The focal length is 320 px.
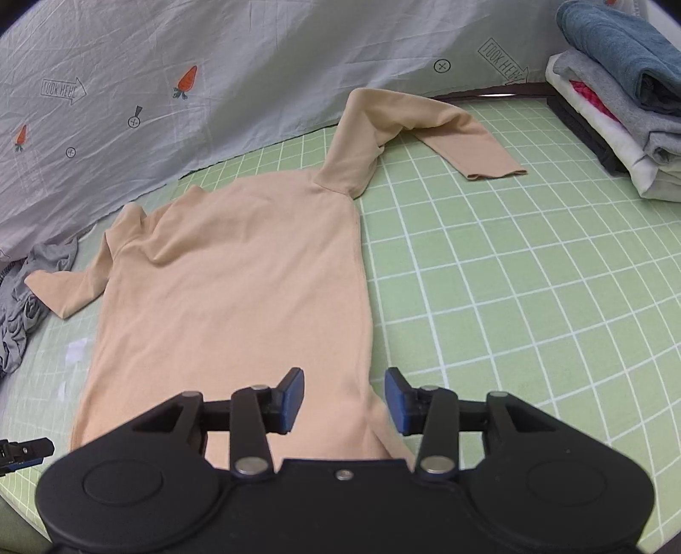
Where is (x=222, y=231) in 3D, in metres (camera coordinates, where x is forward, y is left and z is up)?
(0.374, 0.159, 0.081)

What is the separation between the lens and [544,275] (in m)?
0.246

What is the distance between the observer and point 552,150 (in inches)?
13.76

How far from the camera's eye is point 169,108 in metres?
0.455

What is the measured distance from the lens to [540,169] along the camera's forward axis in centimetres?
32.9

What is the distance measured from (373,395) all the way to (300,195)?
263mm

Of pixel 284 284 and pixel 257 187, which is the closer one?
pixel 284 284

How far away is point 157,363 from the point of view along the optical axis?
11.12 inches

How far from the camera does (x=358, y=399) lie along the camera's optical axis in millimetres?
221

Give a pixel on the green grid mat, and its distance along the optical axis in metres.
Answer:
(510, 298), 0.242 metres

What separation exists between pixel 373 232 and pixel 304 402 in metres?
0.184

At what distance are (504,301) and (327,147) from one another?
36.2cm

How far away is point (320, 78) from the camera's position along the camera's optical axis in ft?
1.456

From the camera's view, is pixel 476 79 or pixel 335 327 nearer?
pixel 335 327

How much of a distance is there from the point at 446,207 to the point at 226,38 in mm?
457

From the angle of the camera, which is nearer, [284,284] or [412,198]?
[284,284]

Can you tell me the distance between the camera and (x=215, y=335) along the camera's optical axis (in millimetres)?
285

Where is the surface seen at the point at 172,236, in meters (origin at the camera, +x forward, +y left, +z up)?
(0.391, 0.247, 0.083)
